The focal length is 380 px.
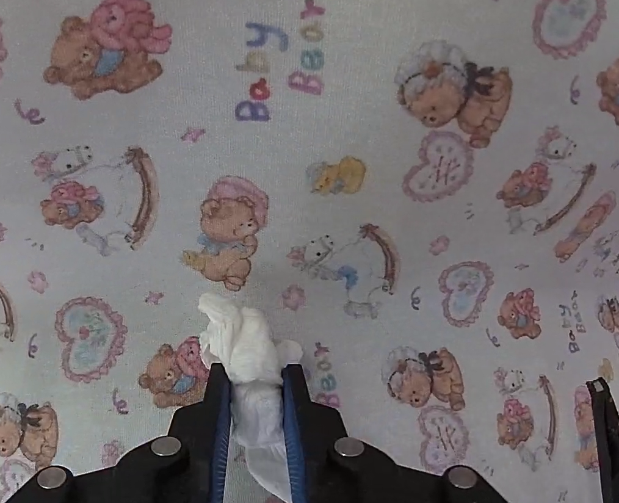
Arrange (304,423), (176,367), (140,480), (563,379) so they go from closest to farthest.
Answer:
(140,480) → (304,423) → (176,367) → (563,379)

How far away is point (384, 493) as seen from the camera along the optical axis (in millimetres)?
62

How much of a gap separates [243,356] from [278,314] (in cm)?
3.9

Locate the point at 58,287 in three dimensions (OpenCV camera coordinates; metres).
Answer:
(-0.103, 0.014, 0.129)

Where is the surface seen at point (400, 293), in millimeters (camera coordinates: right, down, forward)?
(41, 18, 163)

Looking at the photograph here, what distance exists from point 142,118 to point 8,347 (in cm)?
11.4

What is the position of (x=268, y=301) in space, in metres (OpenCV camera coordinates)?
(-0.016, 0.020, 0.150)

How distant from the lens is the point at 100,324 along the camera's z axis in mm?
132

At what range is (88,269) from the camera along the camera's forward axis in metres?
0.130

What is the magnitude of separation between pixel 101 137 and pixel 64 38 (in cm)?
3.5

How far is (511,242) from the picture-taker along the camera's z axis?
0.150 metres

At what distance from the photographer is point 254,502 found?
10.8cm

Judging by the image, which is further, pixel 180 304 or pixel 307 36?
pixel 180 304

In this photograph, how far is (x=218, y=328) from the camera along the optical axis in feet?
0.392

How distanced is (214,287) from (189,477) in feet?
0.281

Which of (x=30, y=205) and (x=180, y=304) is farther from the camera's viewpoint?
(x=180, y=304)

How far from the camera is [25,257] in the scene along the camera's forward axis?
0.383 feet

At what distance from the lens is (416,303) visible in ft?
0.542

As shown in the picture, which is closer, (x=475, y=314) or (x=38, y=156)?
(x=38, y=156)

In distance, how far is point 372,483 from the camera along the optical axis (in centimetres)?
6.5

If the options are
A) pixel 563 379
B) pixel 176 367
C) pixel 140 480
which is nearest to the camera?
pixel 140 480

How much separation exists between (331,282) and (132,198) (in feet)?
0.277

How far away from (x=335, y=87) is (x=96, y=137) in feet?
0.233
